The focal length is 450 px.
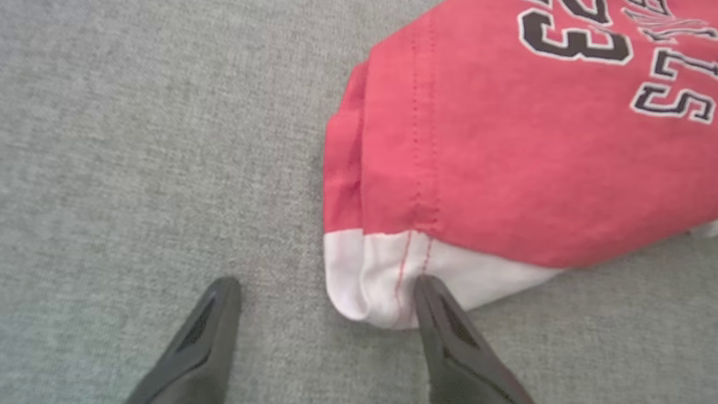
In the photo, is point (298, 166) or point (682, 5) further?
point (682, 5)

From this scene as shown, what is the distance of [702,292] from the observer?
14.5 centimetres

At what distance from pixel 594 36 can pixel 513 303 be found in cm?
7.7

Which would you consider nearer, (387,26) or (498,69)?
(498,69)

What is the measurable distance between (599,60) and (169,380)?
131 mm

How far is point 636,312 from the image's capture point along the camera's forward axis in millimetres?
130

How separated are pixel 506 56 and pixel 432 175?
0.139 feet

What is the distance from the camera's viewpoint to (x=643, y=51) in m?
0.132

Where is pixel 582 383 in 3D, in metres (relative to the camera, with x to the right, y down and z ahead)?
(0.056, 0.046, 0.111)

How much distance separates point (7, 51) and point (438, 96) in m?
0.105

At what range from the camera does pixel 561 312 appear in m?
0.120

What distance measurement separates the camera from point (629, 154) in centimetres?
12.1

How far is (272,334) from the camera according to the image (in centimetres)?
9.0

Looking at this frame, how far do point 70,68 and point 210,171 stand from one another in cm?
4.3

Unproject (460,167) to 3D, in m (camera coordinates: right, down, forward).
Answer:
(0.024, -0.008, 0.108)

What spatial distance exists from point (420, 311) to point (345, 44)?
90mm

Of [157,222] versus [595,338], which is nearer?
[157,222]

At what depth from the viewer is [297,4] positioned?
0.486 feet

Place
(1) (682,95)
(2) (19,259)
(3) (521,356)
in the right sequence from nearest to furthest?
(2) (19,259) → (3) (521,356) → (1) (682,95)

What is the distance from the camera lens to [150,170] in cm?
10.0

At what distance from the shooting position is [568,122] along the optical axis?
4.72 inches

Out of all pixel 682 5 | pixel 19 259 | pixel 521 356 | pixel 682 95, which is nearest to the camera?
pixel 19 259

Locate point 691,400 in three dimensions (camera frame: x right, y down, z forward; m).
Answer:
(0.092, 0.055, 0.121)
